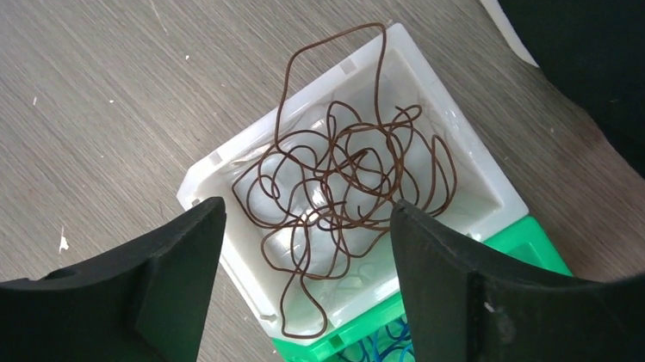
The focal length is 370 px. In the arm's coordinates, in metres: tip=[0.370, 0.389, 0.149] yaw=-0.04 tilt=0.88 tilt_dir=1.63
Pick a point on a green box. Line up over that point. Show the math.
Green box: at (521, 241)
Spot straight below the gripper: (326, 185)
Offset right in the image: about 0.105 m
Offset up in the image: about -0.023 m
Image right, in the arm's axes = (cos(yaw), sin(yaw)) = (cos(-0.04), sin(-0.04)) = (0.999, -0.040)
Image up, in the arm's axes = (-sin(yaw), cos(yaw)) = (0.040, 0.999)
Move = offset right * image right + offset up * image up = 0.105 * (0.999, -0.040) + (-0.023) * (0.040, 0.999) = (0.104, -0.027) m
Target = tip + move = (0.370, 0.389) + (0.104, -0.027) = (0.474, 0.362) m
Distance to move = sqrt(0.104^2 + (-0.027)^2) = 0.107 m
Lined up to begin with (within 0.02 m)? 0.107 >= 0.02, so no
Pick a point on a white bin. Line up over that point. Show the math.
White bin: at (487, 207)
Spot straight below the gripper: (326, 185)
Offset right in the image: about 0.091 m
Offset up in the image: about -0.007 m
Image right, in the arm's axes = (cos(yaw), sin(yaw)) = (cos(-0.04), sin(-0.04)) = (0.999, -0.040)
Image up, in the arm's axes = (-sin(yaw), cos(yaw)) = (0.040, 0.999)
Move = offset right * image right + offset up * image up = 0.091 * (0.999, -0.040) + (-0.007) * (0.040, 0.999) = (0.091, -0.011) m
Target = tip + move = (0.370, 0.389) + (0.091, -0.011) = (0.461, 0.378) m
Distance to move = sqrt(0.091^2 + (-0.011)^2) = 0.092 m
Lined up to begin with (within 0.02 m)? 0.092 >= 0.02, so no
